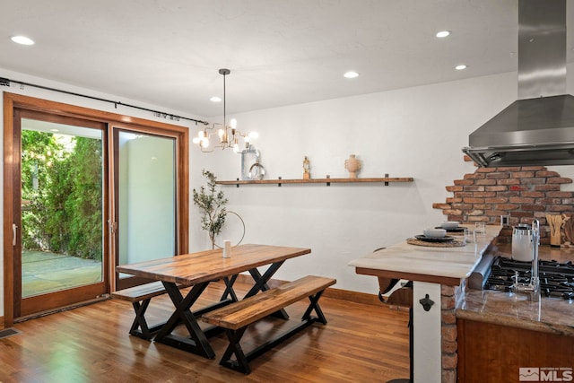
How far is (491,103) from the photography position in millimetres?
3727

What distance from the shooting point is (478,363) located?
5.26 ft

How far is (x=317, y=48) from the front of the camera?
307 centimetres

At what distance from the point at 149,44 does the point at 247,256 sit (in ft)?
6.68

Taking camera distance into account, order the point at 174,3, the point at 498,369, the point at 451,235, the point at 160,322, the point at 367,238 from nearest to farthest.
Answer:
the point at 498,369 < the point at 174,3 < the point at 451,235 < the point at 160,322 < the point at 367,238

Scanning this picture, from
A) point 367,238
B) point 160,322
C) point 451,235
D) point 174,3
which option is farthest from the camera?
point 367,238

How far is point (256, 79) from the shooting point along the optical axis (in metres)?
3.89

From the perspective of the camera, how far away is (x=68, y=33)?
274cm

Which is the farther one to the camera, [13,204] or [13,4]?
[13,204]

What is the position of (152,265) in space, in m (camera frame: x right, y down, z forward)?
(-1.16, 0.64, 3.13)

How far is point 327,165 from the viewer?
4742mm

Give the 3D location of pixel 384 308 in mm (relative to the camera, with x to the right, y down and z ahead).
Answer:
(1115, 1336, 4184)

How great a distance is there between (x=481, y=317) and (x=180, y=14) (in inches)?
98.0

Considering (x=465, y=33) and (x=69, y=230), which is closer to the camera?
(x=465, y=33)

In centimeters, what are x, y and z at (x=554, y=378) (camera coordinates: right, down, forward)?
(108, 75, 148)

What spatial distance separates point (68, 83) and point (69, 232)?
1.69 meters

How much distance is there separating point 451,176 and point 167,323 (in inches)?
126

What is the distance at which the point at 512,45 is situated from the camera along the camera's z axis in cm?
296

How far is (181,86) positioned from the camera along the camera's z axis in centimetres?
414

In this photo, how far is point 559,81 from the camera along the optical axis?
2.16 m

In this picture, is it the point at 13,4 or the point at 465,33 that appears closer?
the point at 13,4

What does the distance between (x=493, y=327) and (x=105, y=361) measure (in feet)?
9.00

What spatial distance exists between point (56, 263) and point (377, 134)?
4.01 m
